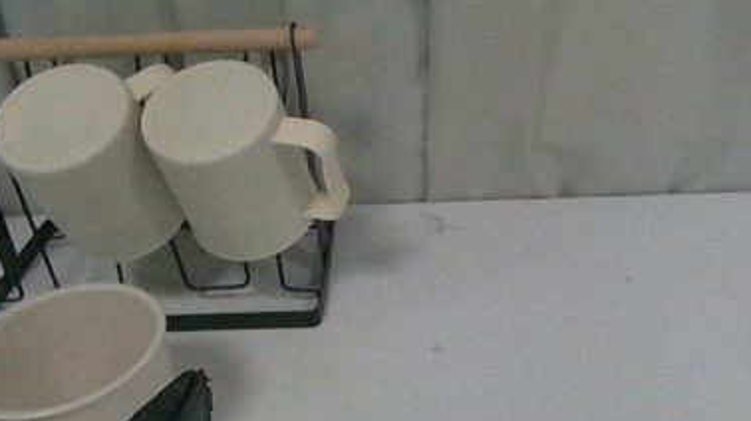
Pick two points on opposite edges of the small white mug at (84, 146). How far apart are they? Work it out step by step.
True span ≈ 11.5 cm
Edges: (75, 64), (96, 257)
Span in pixels = √((96 − 75)² + (257 − 64)²) = 194 px
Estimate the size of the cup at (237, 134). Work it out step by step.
True span ≈ 11.7 cm
Edges: (200, 64), (294, 241)
Span in pixels = √((294 − 200)² + (241 − 64)²) = 200 px
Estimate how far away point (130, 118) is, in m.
0.420
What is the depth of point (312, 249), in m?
0.574
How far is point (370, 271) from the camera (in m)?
0.566
